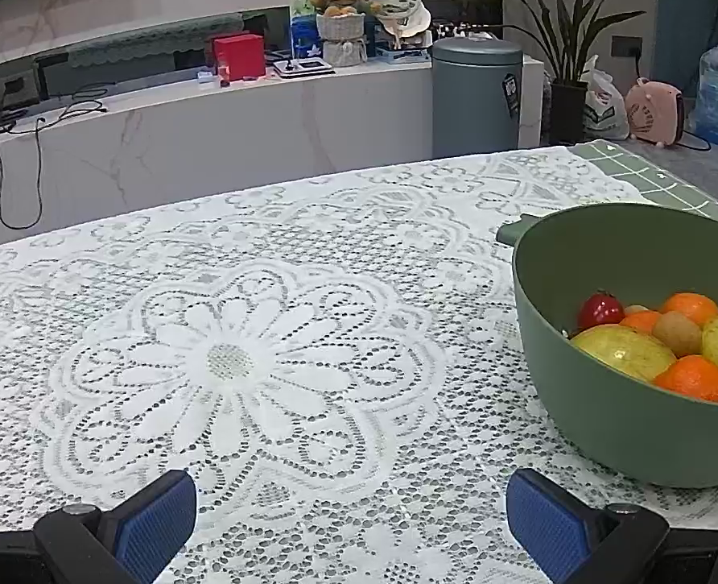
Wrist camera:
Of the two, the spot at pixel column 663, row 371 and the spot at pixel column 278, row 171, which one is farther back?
The spot at pixel column 278, row 171
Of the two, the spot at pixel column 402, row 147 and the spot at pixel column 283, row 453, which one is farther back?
The spot at pixel column 402, row 147
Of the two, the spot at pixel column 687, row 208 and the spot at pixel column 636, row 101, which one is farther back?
The spot at pixel column 636, row 101
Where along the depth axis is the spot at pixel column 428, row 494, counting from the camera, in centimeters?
27.9 cm
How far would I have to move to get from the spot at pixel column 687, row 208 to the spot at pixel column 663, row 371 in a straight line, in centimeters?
40.3 cm
